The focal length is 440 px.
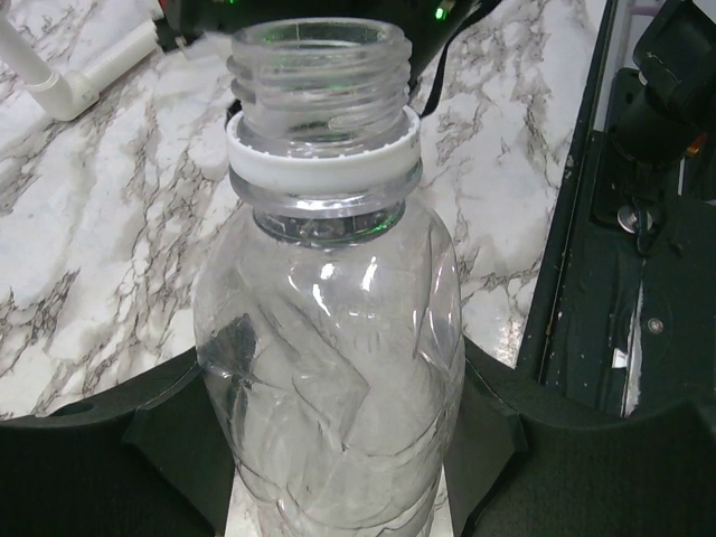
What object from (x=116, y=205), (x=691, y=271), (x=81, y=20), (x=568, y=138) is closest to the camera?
(x=691, y=271)

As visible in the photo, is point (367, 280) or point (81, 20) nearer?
point (367, 280)

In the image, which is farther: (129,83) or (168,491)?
(129,83)

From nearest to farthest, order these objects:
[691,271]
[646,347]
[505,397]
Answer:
[505,397]
[646,347]
[691,271]

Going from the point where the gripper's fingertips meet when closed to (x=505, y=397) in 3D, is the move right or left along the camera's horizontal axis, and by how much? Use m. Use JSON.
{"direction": "right", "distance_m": 0.034}

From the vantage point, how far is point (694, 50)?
0.30m

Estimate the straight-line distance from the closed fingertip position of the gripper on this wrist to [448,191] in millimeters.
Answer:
294

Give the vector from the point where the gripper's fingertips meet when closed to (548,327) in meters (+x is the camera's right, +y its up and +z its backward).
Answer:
(0.161, -0.025, -0.212)

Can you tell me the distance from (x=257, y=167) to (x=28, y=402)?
38.1cm

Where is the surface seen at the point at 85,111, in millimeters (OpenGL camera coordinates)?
(-292, 172, -458)

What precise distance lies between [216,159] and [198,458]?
38.1cm

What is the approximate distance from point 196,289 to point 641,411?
36.8 centimetres

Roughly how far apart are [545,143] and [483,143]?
6.2cm

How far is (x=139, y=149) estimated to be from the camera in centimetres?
43.8

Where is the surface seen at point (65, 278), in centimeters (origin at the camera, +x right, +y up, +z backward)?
(-26.0, -0.4, -38.1)

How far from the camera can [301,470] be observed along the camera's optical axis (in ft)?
0.30

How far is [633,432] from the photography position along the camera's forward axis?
1.67 inches

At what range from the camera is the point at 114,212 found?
1.337 feet

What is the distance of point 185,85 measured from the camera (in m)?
0.47

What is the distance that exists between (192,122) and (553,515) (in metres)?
0.48

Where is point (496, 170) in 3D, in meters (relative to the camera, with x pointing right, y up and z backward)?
(0.130, 0.100, -0.422)

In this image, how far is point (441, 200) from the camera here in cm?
40.9

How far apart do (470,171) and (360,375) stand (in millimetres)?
374

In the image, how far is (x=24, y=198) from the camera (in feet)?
1.36

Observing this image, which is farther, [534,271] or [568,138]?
[568,138]

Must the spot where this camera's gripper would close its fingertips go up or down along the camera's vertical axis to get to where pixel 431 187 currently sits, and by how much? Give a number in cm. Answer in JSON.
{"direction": "up", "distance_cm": 10.1}

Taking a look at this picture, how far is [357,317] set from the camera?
8.2 centimetres
